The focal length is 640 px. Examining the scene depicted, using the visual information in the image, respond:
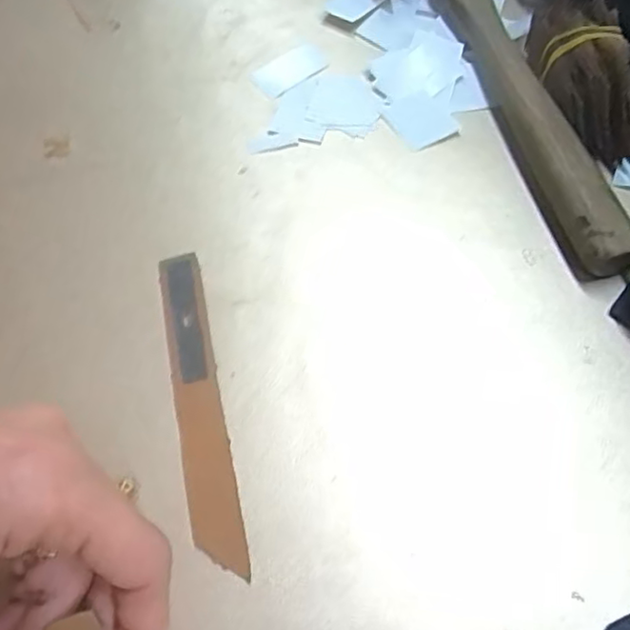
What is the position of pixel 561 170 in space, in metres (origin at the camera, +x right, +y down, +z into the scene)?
(0.102, -0.060, 0.261)

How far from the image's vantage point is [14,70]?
320 mm

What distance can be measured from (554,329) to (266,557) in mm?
138

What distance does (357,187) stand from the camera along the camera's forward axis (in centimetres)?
28.7

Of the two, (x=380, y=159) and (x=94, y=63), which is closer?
(x=380, y=159)

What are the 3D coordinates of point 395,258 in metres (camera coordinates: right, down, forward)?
(0.034, -0.024, 0.268)

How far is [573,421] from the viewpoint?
9.07 inches

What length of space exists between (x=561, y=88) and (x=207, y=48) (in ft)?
0.573

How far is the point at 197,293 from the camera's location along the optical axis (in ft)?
0.853

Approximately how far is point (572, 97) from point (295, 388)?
0.573 feet

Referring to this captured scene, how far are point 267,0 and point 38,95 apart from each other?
4.98 inches

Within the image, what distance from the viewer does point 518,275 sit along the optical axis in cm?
25.9

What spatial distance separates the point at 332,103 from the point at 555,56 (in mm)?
103

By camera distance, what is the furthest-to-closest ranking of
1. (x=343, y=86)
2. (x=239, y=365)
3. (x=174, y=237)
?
(x=343, y=86) > (x=174, y=237) > (x=239, y=365)

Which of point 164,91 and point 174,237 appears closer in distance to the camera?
point 174,237

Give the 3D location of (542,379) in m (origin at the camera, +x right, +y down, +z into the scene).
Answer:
(0.086, 0.024, 0.239)

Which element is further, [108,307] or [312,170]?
[312,170]

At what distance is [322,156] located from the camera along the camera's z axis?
294 mm

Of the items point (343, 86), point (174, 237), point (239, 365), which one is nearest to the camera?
point (239, 365)

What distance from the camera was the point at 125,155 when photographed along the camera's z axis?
29.4 centimetres

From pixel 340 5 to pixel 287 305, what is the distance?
6.81 inches

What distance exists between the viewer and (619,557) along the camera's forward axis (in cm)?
21.0

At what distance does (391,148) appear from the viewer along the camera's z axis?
0.969ft
